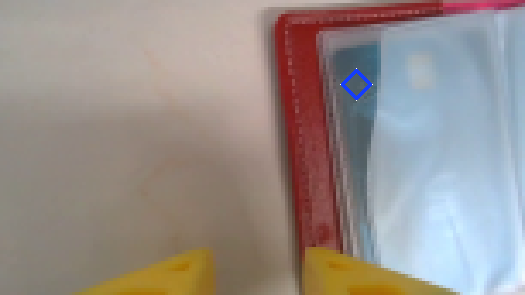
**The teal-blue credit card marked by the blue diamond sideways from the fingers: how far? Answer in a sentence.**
That's 3.2 cm to the right.

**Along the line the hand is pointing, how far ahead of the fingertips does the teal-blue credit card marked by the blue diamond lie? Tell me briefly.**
Estimated 3.7 cm.

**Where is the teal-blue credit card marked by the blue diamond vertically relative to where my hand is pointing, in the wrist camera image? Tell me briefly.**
Approximately 4.0 cm up.

